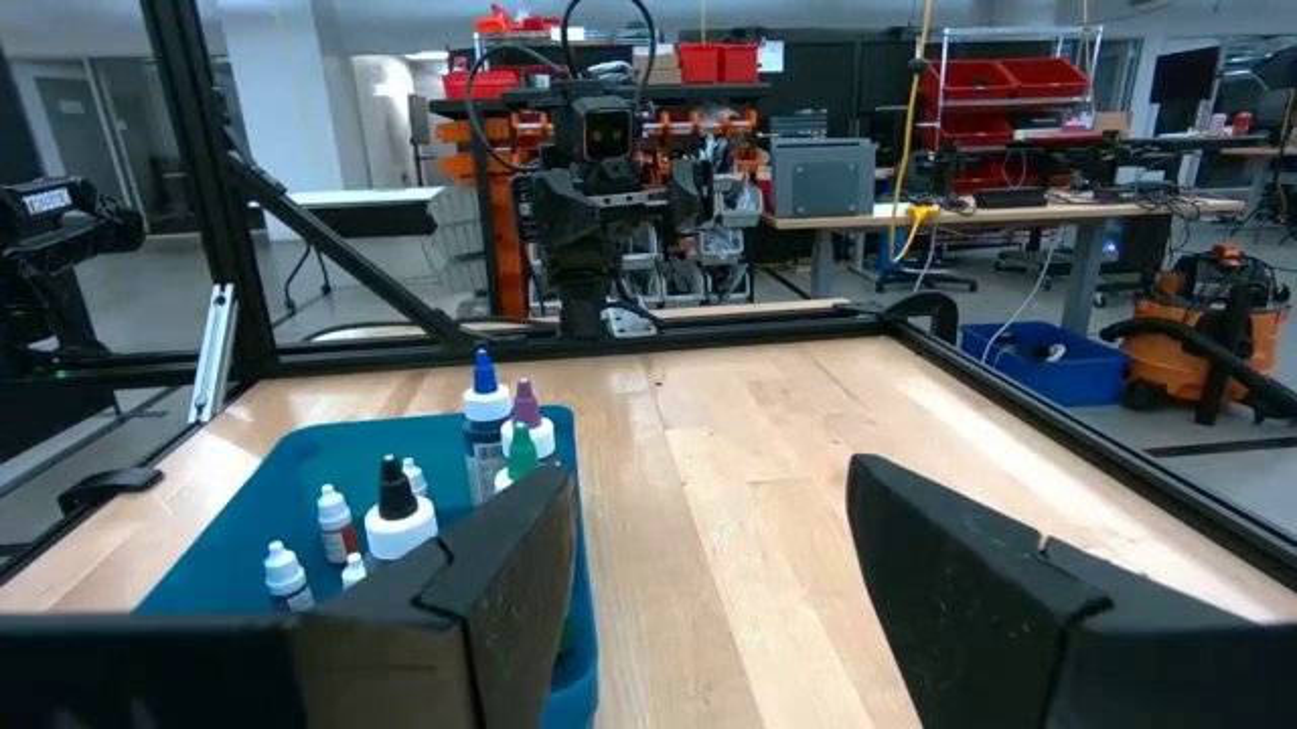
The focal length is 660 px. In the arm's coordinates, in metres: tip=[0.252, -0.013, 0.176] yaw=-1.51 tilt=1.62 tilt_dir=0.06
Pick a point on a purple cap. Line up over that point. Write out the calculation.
Purple cap: at (523, 401)
Where the gripper would land: below the picture
Gap right in the picture ≈ -0.079 m
Gap up in the picture ≈ 0.216 m
Picture right, in the arm's axes = (cos(yaw), sin(yaw)) = (cos(-1.51), sin(-1.51)) = (0.061, -0.998)
Picture up, in the arm's axes = (-sin(yaw), cos(yaw)) = (0.998, 0.061)
Move = gap right × picture right + gap up × picture up = -0.079 × (0.061, -0.998) + 0.216 × (0.998, 0.061) = (0.211, 0.092) m
Target = tip + move = (0.252, -0.013) + (0.211, 0.092) = (0.463, 0.079) m
Length of the move = √(0.211² + 0.092²) = 0.230 m
Already lined up (within 0.02 m)? 0.230 ≥ 0.02, so no
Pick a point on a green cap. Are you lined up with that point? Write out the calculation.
Green cap: at (523, 452)
Where the gripper would land: below the picture
Gap right in the picture ≈ -0.071 m
Gap up in the picture ≈ 0.169 m
Picture right, in the arm's axes = (cos(yaw), sin(yaw)) = (cos(-1.51), sin(-1.51)) = (0.061, -0.998)
Picture up, in the arm's axes = (-sin(yaw), cos(yaw)) = (0.998, 0.061)
Move = gap right × picture right + gap up × picture up = -0.071 × (0.061, -0.998) + 0.169 × (0.998, 0.061) = (0.164, 0.081) m
Target = tip + move = (0.252, -0.013) + (0.164, 0.081) = (0.416, 0.068) m
Length of the move = √(0.164² + 0.081²) = 0.183 m
Lined up (within 0.02 m)? 0.183 ≥ 0.02, so no
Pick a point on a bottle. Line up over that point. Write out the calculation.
Bottle: at (286, 576)
Where the gripper would land: below the picture
Gap right in the picture ≈ -0.201 m
Gap up in the picture ≈ 0.183 m
Picture right, in the arm's axes = (cos(yaw), sin(yaw)) = (cos(-1.51), sin(-1.51)) = (0.061, -0.998)
Picture up, in the arm's axes = (-sin(yaw), cos(yaw)) = (0.998, 0.061)
Move = gap right × picture right + gap up × picture up = -0.201 × (0.061, -0.998) + 0.183 × (0.998, 0.061) = (0.170, 0.212) m
Target = tip + move = (0.252, -0.013) + (0.170, 0.212) = (0.422, 0.199) m
Length of the move = √(0.170² + 0.212²) = 0.272 m
Already lined up (within 0.02 m)? 0.272 ≥ 0.02, so no
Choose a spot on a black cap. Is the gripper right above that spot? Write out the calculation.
Black cap: at (398, 505)
Where the gripper would land: below the picture
Gap right in the picture ≈ -0.115 m
Gap up in the picture ≈ 0.134 m
Picture right, in the arm's axes = (cos(yaw), sin(yaw)) = (cos(-1.51), sin(-1.51)) = (0.061, -0.998)
Picture up, in the arm's axes = (-sin(yaw), cos(yaw)) = (0.998, 0.061)
Move = gap right × picture right + gap up × picture up = -0.115 × (0.061, -0.998) + 0.134 × (0.998, 0.061) = (0.127, 0.123) m
Target = tip + move = (0.252, -0.013) + (0.127, 0.123) = (0.379, 0.110) m
Length of the move = √(0.127² + 0.123²) = 0.177 m
Lined up (within 0.02 m)? 0.177 ≥ 0.02, so no
